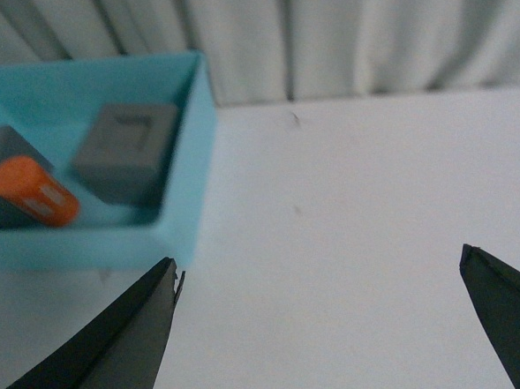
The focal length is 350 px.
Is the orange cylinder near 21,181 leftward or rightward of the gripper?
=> left
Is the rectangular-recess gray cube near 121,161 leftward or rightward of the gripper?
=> left
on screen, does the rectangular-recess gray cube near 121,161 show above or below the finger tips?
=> above
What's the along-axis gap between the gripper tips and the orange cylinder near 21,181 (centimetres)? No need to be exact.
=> 23 centimetres
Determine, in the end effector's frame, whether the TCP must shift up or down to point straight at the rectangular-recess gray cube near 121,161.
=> down
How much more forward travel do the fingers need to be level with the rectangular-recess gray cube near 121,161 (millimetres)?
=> 238 millimetres
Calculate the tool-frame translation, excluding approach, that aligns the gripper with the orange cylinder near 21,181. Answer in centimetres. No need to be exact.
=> 26 centimetres left / 11 centimetres down
